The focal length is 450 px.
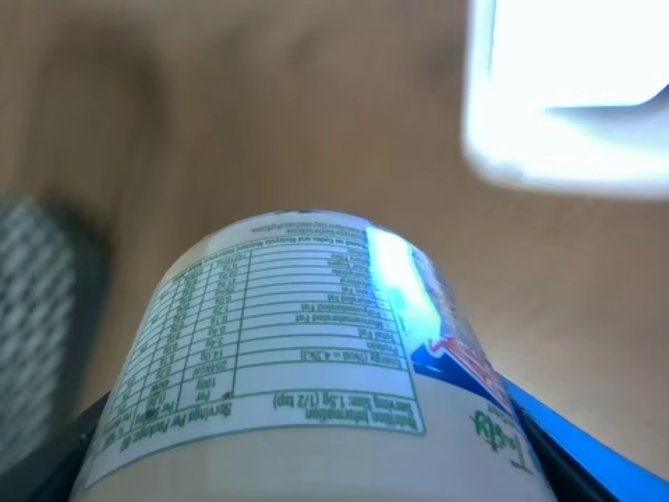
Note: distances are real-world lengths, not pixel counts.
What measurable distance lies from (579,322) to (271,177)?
0.749ft

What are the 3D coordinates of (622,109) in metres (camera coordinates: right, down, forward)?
(0.103, -0.051, 0.171)

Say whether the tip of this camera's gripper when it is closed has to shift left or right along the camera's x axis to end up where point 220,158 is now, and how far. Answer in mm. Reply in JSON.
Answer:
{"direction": "left", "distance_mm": 91}

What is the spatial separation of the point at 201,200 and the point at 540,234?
0.278m

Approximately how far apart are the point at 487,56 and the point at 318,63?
16.6 centimetres

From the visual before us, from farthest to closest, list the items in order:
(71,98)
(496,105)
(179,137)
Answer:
(71,98)
(179,137)
(496,105)

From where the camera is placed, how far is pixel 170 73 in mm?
431

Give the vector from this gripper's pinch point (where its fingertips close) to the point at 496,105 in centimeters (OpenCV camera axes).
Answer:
(7.6, -9.5, 10.0)

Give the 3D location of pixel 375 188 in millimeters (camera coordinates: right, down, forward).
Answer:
(26, -41, 300)

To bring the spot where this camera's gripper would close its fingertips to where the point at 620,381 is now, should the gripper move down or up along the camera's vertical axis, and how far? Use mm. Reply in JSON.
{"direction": "down", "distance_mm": 27}

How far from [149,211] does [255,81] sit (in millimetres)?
178

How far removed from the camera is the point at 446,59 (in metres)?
0.275

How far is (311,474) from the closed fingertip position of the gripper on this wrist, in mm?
48

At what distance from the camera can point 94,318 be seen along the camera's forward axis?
19.62 inches

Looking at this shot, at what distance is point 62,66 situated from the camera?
570mm

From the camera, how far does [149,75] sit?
1.482ft

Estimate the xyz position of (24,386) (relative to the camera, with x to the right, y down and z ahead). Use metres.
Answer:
(-0.332, 0.146, 0.455)

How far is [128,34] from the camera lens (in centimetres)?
47.6

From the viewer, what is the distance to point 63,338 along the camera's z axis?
0.471 meters

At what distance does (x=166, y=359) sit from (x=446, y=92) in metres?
0.256

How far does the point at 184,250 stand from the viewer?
41.3 cm

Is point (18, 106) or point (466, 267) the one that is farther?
point (18, 106)

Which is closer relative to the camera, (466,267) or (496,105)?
(496,105)

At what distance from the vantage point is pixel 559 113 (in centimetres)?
18.2

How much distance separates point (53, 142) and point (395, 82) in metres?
0.509

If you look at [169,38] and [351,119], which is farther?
[169,38]

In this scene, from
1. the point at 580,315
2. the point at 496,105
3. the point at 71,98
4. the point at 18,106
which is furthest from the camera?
the point at 18,106
